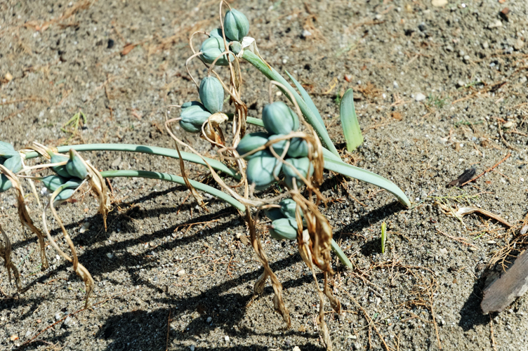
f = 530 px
Longest visible extent of the green seed pod at <59, 182>? Report lengths in centimetres. Leave out the unit.
Answer:
3.2
Does the unripe seed capsule at <262, 170> fit in 4 cm of space side to side? Return a boolean.
Answer:
True
